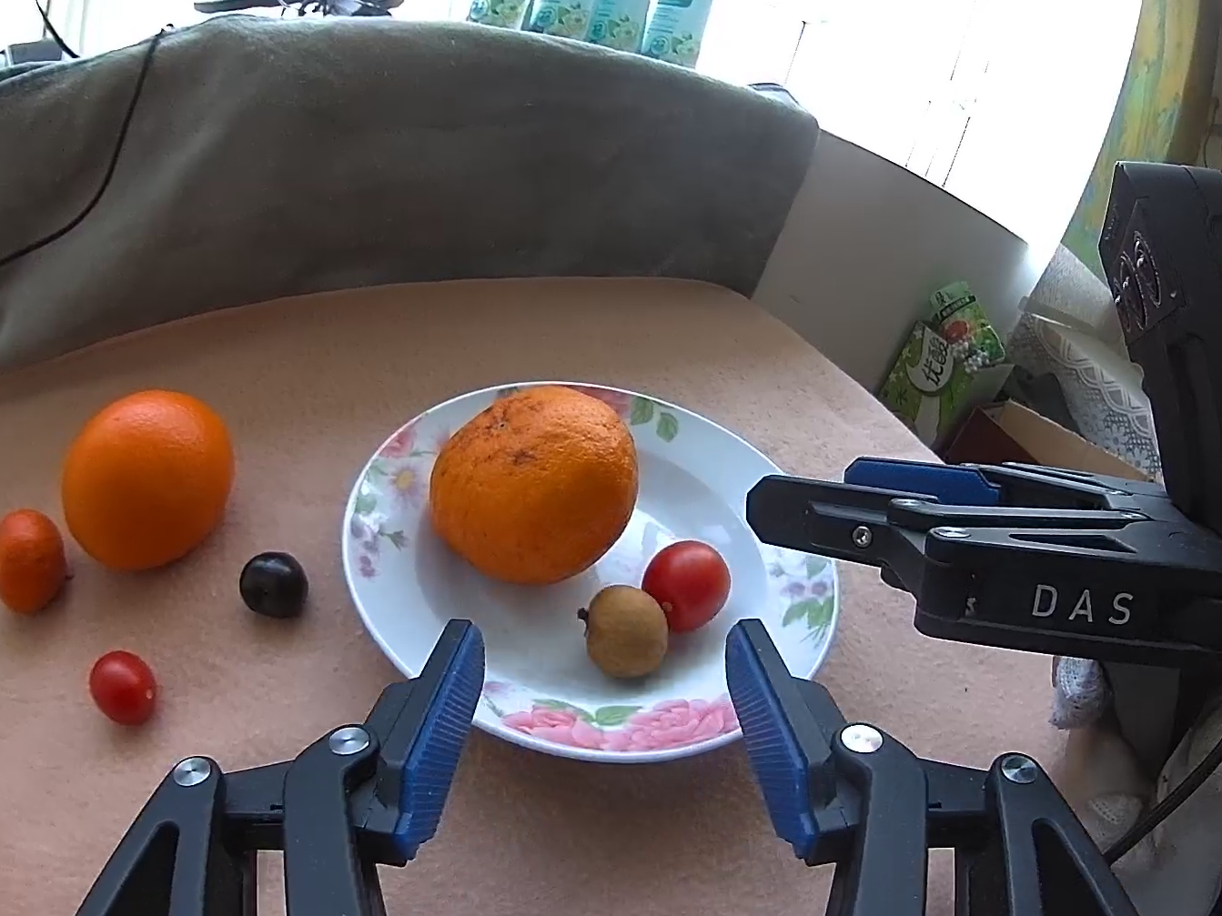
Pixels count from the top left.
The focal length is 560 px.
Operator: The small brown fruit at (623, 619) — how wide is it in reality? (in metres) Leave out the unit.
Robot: 0.026
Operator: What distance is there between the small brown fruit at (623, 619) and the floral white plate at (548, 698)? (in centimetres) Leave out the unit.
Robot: 3.5
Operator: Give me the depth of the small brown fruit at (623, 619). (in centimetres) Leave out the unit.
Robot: 17.1
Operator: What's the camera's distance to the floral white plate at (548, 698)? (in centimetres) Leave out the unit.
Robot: 15.3
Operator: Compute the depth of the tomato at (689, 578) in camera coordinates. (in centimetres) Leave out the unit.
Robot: 18.4
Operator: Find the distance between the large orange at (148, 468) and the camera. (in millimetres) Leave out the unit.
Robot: 143
